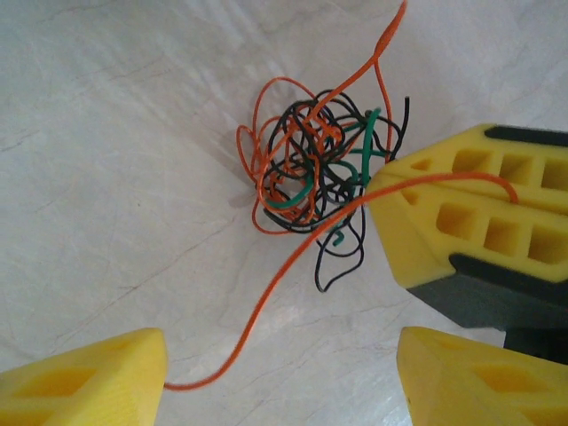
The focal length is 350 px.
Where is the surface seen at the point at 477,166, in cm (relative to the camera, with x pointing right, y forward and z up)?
(6.4, 11.1, 1.5)

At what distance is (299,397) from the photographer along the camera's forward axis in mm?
213

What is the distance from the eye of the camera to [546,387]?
6.3 centimetres

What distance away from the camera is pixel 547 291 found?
3.38 inches

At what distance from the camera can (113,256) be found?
163 millimetres

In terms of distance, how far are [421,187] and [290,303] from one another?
0.402ft

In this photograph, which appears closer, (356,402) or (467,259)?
(467,259)

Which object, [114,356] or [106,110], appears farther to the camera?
[106,110]

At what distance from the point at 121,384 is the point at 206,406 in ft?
0.443

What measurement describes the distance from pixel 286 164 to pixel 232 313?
0.286 ft

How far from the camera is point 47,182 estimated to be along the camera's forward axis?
0.150 m

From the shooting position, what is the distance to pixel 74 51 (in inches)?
6.00

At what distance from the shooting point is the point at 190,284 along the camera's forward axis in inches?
7.09

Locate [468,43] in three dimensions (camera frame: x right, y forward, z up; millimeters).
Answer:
(149, 271, 134)

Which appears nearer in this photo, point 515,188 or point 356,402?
point 515,188

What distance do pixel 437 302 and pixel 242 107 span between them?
134mm

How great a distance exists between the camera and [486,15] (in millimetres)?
280
